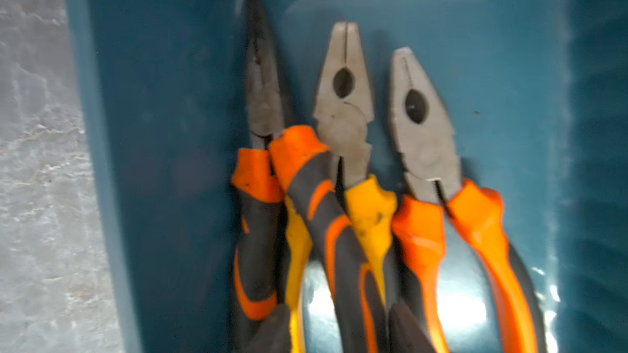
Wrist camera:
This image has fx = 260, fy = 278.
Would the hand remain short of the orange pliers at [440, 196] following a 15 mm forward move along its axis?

yes

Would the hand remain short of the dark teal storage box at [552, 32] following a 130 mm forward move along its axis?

no

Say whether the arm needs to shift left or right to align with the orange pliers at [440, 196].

right

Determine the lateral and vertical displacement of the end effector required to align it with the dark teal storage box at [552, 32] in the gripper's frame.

3.7 in right, 3.4 in up

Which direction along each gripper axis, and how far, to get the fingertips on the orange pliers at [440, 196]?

1.8 in right, 1.2 in up, 1.2 in forward

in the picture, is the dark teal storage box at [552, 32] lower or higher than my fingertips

higher

